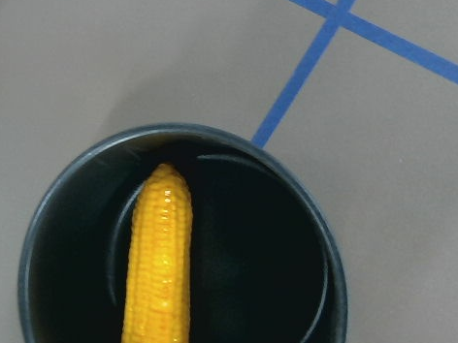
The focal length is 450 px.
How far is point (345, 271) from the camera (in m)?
0.284
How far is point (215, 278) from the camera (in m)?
0.303
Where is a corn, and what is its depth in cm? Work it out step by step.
Location: (156, 321)
Edge pixels: (128, 272), (189, 274)
Size in the image = sqrt((189 - 128)^2 + (274 - 272)^2) = 61 px
Real size ≈ 3.8 cm
Depth = focal length * real size / size in the image = 450 * 3.8 / 61 = 28.0 cm
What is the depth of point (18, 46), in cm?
35.6
